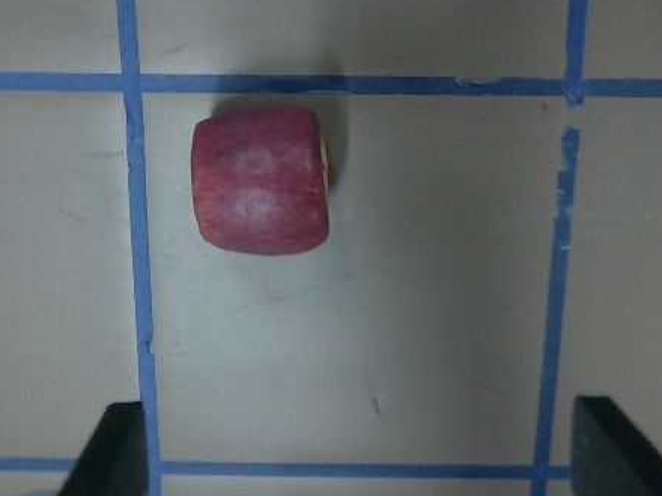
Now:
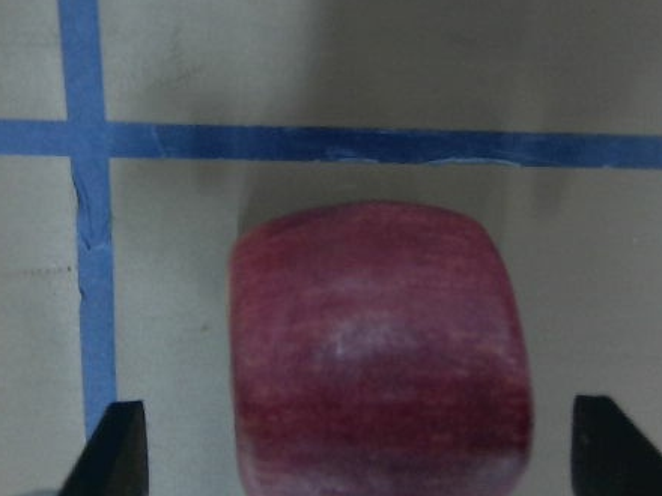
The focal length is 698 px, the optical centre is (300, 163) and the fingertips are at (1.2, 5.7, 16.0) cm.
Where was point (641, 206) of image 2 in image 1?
[420, 116]
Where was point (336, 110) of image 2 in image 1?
[254, 66]
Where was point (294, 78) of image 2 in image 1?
[231, 49]
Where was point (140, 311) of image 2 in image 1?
[159, 177]
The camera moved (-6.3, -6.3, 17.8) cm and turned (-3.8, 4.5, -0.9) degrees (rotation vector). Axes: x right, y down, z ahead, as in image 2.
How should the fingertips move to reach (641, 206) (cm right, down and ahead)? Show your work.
In image 1: (420, 116)
Lens distortion: small
With the camera's turn undone = (420, 116) rotated by (3.8, -4.5, 0.9) degrees = (366, 71)
Parallax in x = 366 - 641 = -275 px
Pixels from centre = 366 - 300 = 66 px
Depth = (focal length · move right - pixels from centre · move ahead) / parallax = (698 · (-6.3) - 66 · 17.8) / (-275) = (-4397.4 - 1174.8) / (-275) = -5572.2 / (-275) = 20.3 cm
Right of the camera = (x - centre x) · depth / focal length = (641 - 300) · 20.3 / 698 = 9.9 cm
Down from the camera = (y - centre y) · depth / focal length = (206 - 163) · 20.3 / 698 = 1.3 cm
Offset = (right, down, depth) - fingertips = (9.9, 1.3, 20.3) - (1.2, 5.7, 16.0) = (8.7, -4.4, 4.3) cm
Would closing now pinch that exact spot? no
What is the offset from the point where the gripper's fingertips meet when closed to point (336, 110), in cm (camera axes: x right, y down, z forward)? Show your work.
In image 1: (254, 66)
Lens distortion: small
With the camera's turn undone = (254, 66) rotated by (3.8, -4.5, 0.9) degrees = (200, 16)
Parallax in x = 200 - 336 = -136 px
Pixels from centre = 200 - 300 = -100 px
Depth = (focal length · move right - pixels from centre · move ahead) / parallax = (698 · (-6.3) - (-100) · 17.8) / (-136) = (-4397.4 - (-1780)) / (-136) = -2617.4 / (-136) = 19.2 cm
Right of the camera = (x - centre x) · depth / focal length = (336 - 300) · 19.2 / 698 = 1.0 cm
Down from the camera = (y - centre y) · depth / focal length = (110 - 163) · 19.2 / 698 = -1.5 cm
Offset = (right, down, depth) - fingertips = (1.0, -1.5, 19.2) - (1.2, 5.7, 16.0) = (-0.2, -7.2, 3.2) cm
Would closing now pinch that exact spot? no
